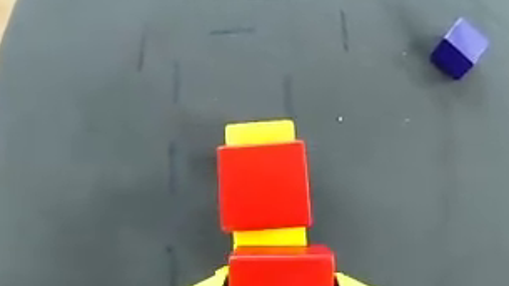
In reality, the seated red cube at [264, 186] is 0.030 m wide.
In camera coordinates, the seated red cube at [264, 186] has a depth of 0.118 m.
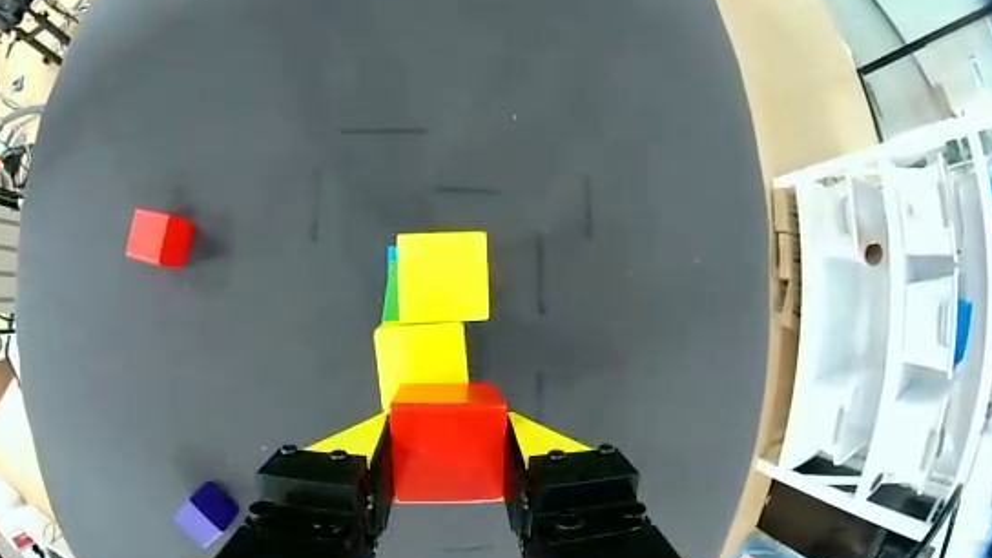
In reality, the yellow cubes at [442, 276] is 0.030 m wide.
In camera coordinates, the loose red cube at [161, 236] has a depth of 0.168 m.
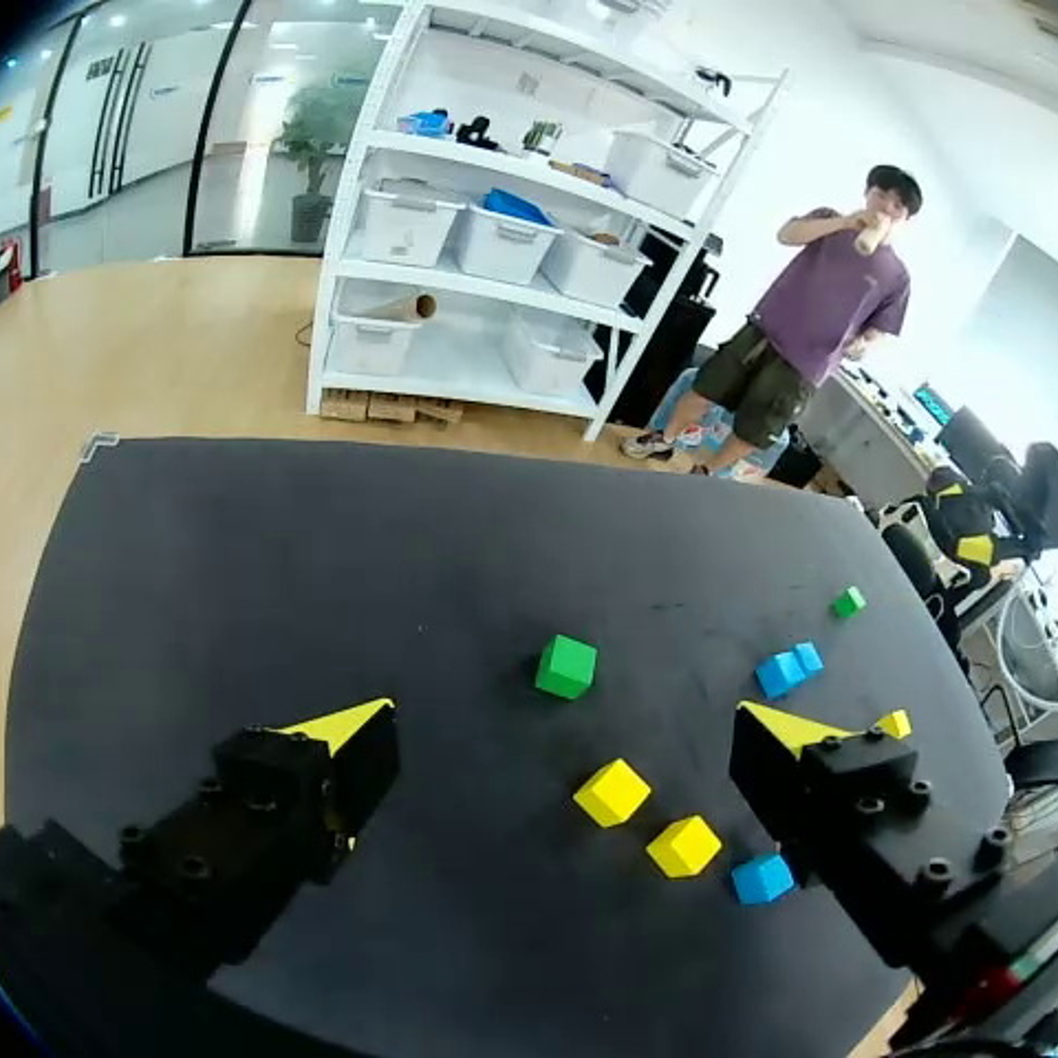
In reality, the green cube at [565, 664] is 0.039 m wide.
In camera coordinates, the green cube at [565, 664] has a depth of 0.294 m.
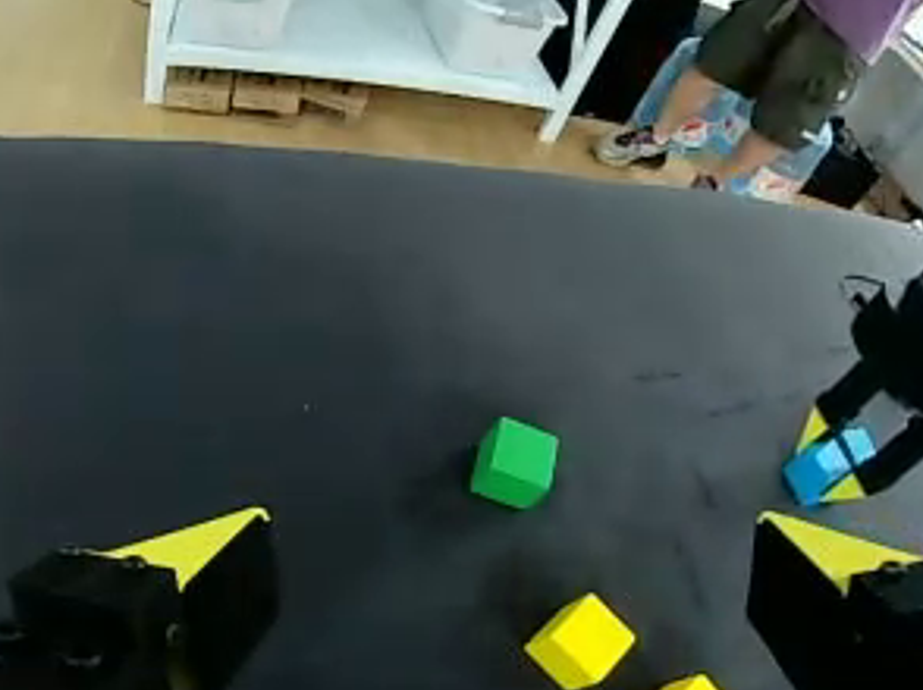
In camera coordinates, the green cube at [516, 459] has a depth of 0.294 m.
